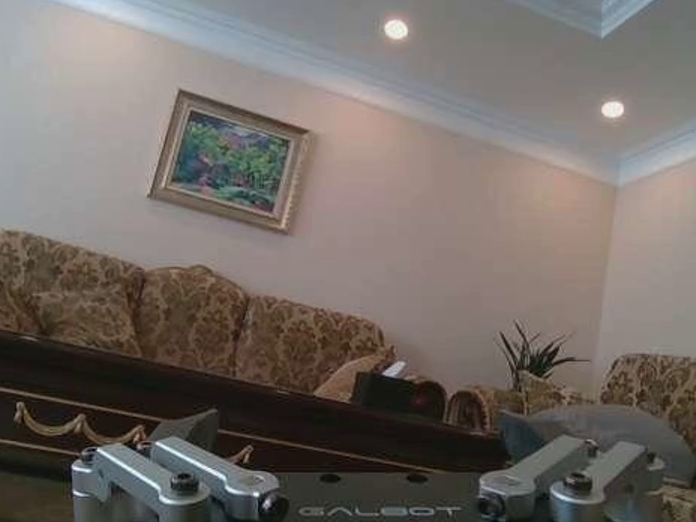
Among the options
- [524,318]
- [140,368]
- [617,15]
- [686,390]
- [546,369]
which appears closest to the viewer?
[140,368]

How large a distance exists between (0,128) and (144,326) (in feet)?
4.396

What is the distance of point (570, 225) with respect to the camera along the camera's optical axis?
13.025 feet

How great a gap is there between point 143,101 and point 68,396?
100.90 inches

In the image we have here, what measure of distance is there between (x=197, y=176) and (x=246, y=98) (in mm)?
563

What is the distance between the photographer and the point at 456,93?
3.780 m

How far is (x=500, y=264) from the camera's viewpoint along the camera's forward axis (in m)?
3.761

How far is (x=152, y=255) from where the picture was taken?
315.7 centimetres

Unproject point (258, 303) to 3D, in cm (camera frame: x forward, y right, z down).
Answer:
(301.8, -46.2, 22.3)

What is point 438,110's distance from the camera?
12.477 ft

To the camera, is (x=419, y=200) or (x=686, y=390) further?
(x=419, y=200)

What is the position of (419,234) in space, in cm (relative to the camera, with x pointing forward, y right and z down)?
(363.3, 43.4, -15.8)

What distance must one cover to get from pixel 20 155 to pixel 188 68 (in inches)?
40.62

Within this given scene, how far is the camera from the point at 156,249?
10.400ft

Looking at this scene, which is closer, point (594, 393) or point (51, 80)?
point (51, 80)

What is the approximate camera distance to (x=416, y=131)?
3.746 metres

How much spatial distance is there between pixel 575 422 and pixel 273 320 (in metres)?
1.564

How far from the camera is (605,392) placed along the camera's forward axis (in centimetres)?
248.5

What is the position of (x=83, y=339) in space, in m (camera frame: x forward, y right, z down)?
(2.368, -1.091, 0.325)

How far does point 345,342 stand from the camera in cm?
304.4

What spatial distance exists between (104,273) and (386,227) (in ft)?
5.351

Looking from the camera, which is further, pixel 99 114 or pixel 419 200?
pixel 419 200

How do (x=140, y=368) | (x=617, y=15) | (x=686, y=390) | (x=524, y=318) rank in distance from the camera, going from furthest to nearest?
(x=524, y=318) → (x=617, y=15) → (x=686, y=390) → (x=140, y=368)
